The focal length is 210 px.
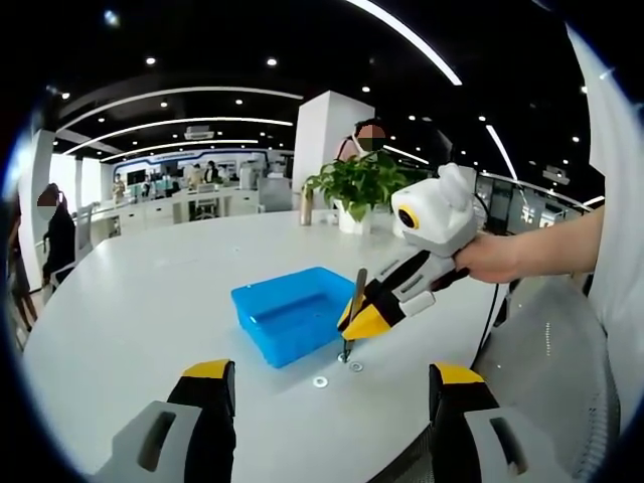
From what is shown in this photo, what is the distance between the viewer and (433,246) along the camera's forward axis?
0.187 meters

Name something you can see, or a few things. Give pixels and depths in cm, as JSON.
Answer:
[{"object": "tweezers", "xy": [356, 296], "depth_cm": 21.3}, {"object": "washer", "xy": [320, 380], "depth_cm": 21.5}, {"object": "container", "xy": [293, 313], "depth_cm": 32.5}]

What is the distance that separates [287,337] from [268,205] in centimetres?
251.3

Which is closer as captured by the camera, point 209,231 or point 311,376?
point 311,376

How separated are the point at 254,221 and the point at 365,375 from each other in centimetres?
87.1

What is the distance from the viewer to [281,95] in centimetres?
278.4

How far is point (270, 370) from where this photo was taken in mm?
220

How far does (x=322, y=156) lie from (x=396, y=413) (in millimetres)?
3095

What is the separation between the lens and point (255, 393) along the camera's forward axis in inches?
7.30

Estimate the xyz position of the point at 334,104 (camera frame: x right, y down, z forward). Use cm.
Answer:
(0.9, -231.1, 251.3)

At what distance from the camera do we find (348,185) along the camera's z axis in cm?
72.4

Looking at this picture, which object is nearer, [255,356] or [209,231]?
[255,356]

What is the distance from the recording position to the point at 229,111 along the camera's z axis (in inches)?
127.45

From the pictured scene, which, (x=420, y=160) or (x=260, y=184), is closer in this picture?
(x=260, y=184)

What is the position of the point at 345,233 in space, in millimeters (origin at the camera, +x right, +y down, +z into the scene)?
(46, -105, 827)

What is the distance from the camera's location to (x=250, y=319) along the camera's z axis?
0.228 meters

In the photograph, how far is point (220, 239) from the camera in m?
0.656

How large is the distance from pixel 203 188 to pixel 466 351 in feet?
13.664
